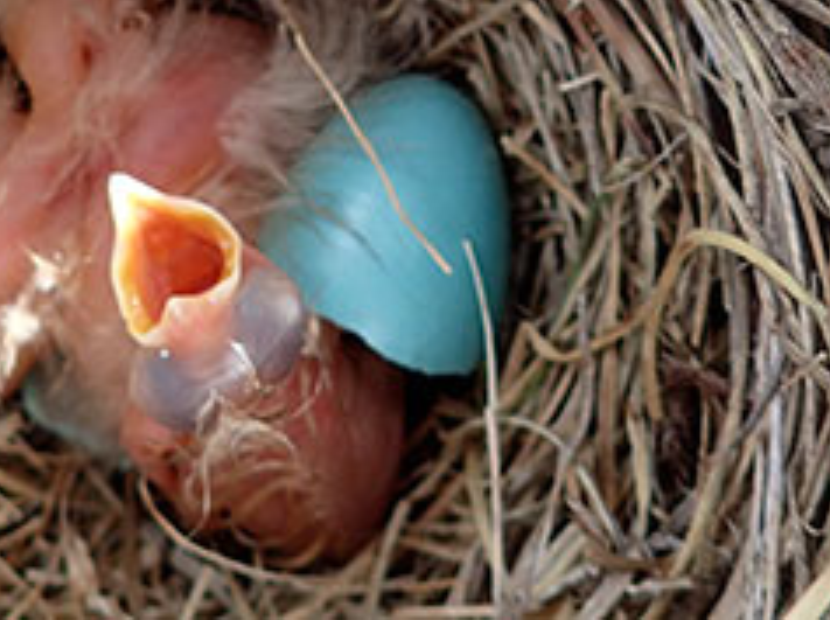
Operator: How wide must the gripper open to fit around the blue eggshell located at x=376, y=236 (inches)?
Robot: 0.8
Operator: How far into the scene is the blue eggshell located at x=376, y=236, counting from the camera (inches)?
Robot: 7.3
